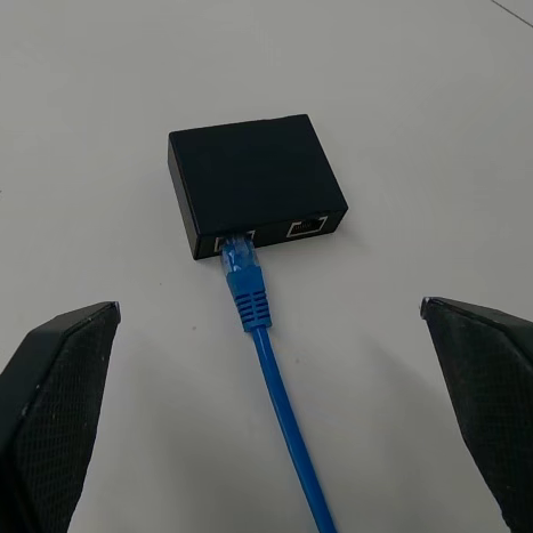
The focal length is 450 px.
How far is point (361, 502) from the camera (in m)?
0.123
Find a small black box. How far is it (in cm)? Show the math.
Location: (259, 179)
Endpoints: (245, 122), (269, 244)
Apparent size = sqrt((269 - 245)^2 + (244 - 122)^2) = 124 px
Real size ≈ 4.5 cm
Depth = focal length * real size / apparent size = 450 * 4.5 / 124 = 16.3 cm
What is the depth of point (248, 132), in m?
0.160
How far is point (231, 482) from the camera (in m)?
0.121
